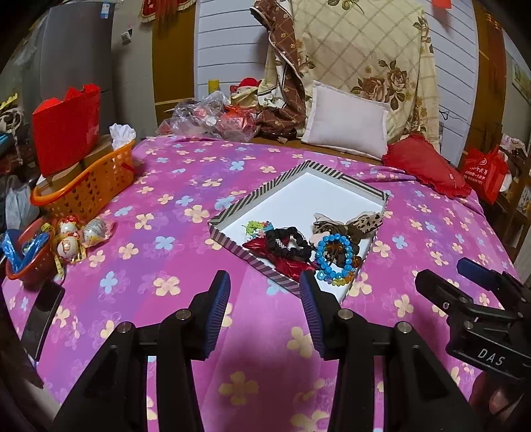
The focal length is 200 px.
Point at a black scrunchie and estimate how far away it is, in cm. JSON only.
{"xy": [277, 248], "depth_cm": 28.0}
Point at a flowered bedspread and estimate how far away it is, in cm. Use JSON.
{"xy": [264, 378], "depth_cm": 17.4}
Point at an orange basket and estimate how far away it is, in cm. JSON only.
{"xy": [106, 186], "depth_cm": 38.4}
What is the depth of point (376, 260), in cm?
30.6
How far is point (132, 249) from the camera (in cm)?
30.1
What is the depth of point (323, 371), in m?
0.178
